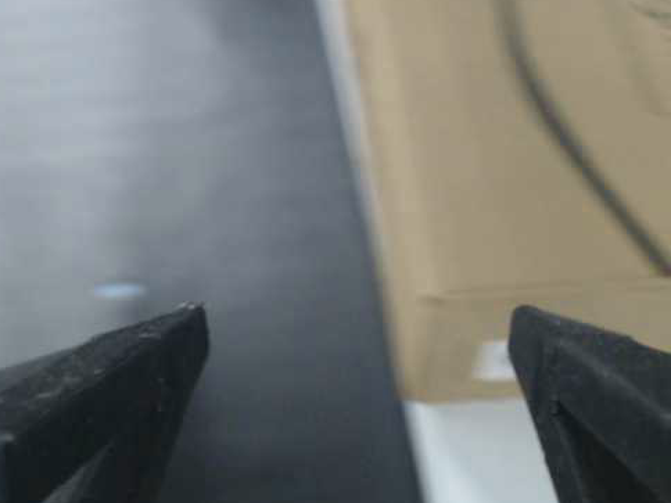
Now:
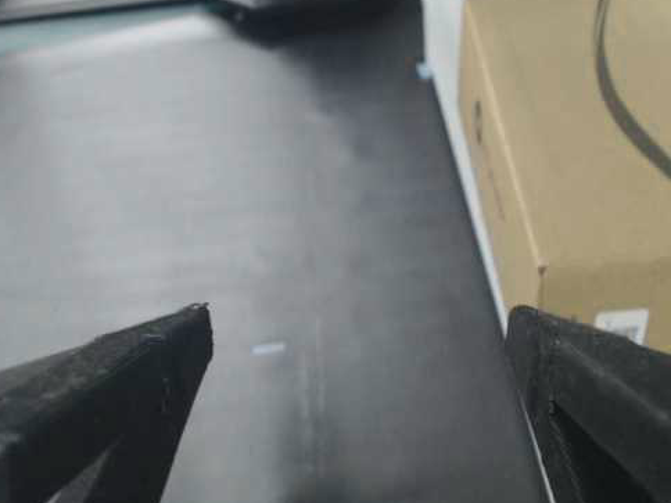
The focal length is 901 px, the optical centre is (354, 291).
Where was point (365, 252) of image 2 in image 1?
[232, 169]
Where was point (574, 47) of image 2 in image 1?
out of view
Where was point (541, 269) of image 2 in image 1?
[428, 299]
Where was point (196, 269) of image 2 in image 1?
[34, 184]
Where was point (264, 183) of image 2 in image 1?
[113, 70]
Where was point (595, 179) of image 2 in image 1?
[496, 170]
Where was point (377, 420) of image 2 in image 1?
[244, 385]
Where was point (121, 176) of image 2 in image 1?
out of view
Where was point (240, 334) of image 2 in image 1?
[88, 272]
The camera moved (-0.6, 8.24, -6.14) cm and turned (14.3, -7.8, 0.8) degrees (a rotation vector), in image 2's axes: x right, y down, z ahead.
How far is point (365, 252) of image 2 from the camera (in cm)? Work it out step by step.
Same point in image 1: (232, 169)
Lens distortion: small
Without the rotation = (232, 169) rotated by (-14.3, 7.8, -0.8) degrees = (356, 396)
Shift in y = 396 - 252 = 144 px
Pixels from centre = 396 - 291 = 105 px
Depth = (focal length · move down - pixels from centre · move ahead) / shift = (901 · 8.24 - 105 · (-6.14)) / 144 = (7424.24 - (-644.7)) / 144 = 8068.94 / 144 = 56.0 cm
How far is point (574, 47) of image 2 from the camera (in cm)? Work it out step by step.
Same point in image 1: out of view, so can't triangulate
Depth ≈ 45.0 cm
